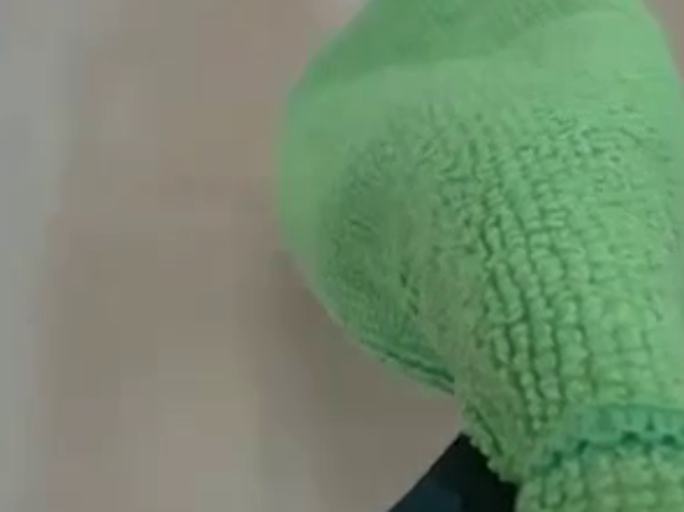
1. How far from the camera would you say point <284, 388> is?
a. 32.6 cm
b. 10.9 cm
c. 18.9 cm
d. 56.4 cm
c.
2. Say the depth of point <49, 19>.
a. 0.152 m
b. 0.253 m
b.
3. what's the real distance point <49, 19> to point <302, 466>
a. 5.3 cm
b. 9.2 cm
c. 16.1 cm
c.
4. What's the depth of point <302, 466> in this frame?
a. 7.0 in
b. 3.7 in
a.
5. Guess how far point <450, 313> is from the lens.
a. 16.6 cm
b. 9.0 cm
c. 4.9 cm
b.
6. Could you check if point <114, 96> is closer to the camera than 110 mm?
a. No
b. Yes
a.
